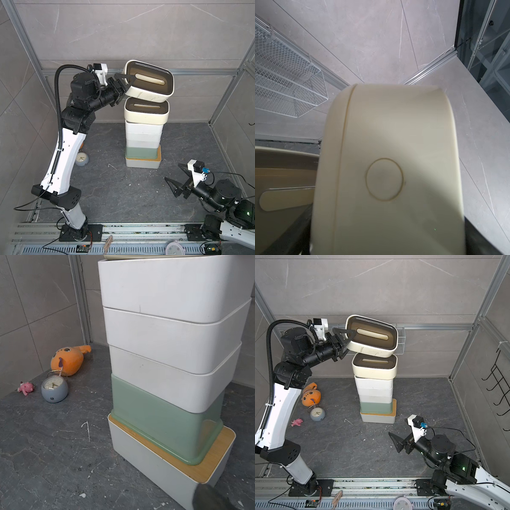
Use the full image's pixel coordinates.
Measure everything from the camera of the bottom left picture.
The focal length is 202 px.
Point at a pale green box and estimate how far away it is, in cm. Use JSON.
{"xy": [161, 427], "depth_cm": 33.9}
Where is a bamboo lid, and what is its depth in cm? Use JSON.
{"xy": [214, 458], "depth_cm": 32.8}
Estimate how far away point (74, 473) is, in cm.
44.8
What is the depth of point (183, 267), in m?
0.205
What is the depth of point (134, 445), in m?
0.389
